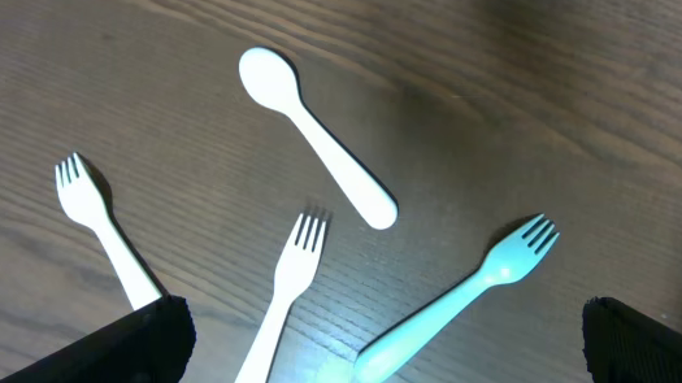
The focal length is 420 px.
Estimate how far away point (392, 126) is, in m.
0.291
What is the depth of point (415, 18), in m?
0.299
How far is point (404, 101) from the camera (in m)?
0.292
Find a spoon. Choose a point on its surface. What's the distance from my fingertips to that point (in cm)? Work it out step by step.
Where the fingertips would meet: at (378, 320), depth ≈ 9.5 cm
Spoon: at (268, 74), depth ≈ 29.6 cm
Forward = object depth − fingertip depth = 29.6 − 9.5 = 20.1 cm
Right of the fingertips ≈ -7.9 cm
Down from the fingertips ≈ -10.2 cm
Total distance = √(forward² + right² + down²) = √(20.1² + (-7.9)² + (-10.2)²) = 23.9 cm
